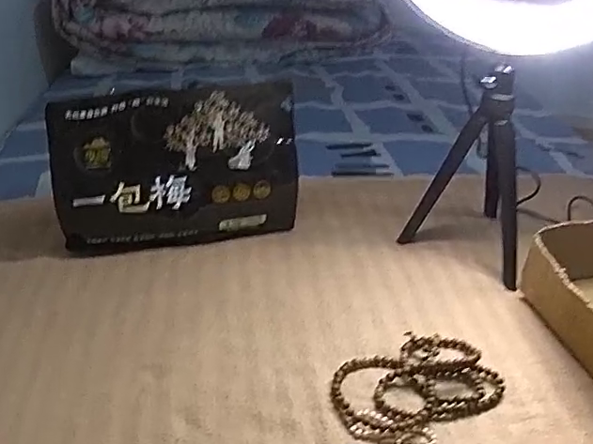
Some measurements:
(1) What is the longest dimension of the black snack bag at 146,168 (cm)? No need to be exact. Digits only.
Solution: 23
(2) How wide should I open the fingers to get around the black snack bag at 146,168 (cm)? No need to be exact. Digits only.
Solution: 15
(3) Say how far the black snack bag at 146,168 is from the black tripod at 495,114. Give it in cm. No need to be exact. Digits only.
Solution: 32
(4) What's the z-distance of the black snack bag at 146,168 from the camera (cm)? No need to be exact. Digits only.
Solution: 52
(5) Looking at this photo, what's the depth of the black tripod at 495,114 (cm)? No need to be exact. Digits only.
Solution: 47
